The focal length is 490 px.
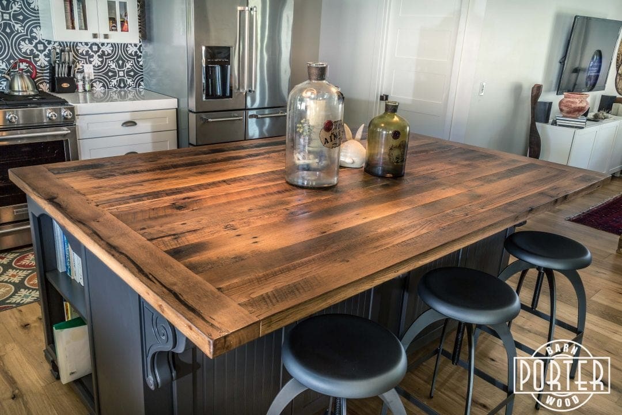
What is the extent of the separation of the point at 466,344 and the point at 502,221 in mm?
1209

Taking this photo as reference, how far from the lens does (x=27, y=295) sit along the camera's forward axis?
2.75 meters

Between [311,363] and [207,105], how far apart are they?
2990mm

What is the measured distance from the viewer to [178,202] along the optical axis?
154cm

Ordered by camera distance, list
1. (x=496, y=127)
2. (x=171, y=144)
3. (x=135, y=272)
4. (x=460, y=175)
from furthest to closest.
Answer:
(x=496, y=127) → (x=171, y=144) → (x=460, y=175) → (x=135, y=272)

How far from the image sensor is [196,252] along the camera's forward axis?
1190 mm

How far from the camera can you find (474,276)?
5.68 ft

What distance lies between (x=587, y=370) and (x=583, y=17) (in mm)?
4304

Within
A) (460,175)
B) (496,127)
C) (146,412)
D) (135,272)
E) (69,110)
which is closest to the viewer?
(135,272)

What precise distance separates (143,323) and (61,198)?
0.49 meters

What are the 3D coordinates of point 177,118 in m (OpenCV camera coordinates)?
(-1.08, -0.72, 3.96)

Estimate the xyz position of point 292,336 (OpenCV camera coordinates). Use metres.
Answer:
(-0.05, 0.34, 1.29)

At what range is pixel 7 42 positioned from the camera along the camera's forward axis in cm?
356

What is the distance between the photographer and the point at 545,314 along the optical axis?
2.41 metres

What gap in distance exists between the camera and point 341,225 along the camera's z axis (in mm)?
1431

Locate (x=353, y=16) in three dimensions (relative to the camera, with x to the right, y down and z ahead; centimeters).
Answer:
(42, -186, 480)

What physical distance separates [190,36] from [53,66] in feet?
3.68

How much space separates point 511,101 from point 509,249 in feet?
11.0

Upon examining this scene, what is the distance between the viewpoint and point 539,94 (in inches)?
192

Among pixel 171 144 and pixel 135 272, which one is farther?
pixel 171 144

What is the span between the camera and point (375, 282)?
117 centimetres

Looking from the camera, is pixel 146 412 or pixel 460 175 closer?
pixel 146 412

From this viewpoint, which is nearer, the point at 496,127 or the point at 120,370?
the point at 120,370
